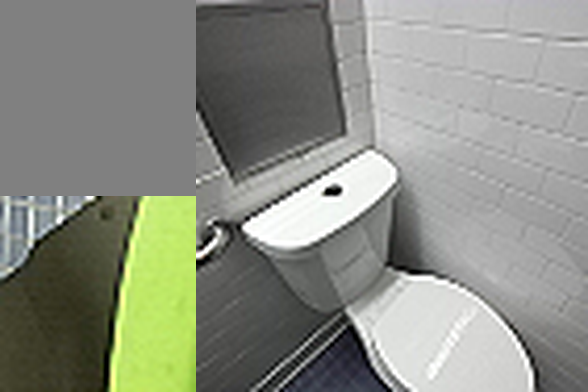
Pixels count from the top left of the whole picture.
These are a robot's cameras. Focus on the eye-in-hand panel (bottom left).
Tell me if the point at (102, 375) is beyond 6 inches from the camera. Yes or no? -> Yes.
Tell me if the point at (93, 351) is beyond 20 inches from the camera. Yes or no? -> No.
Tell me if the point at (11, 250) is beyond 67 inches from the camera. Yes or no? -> No.
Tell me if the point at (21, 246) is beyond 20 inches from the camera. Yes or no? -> Yes.
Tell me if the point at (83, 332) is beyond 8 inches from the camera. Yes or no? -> Yes.
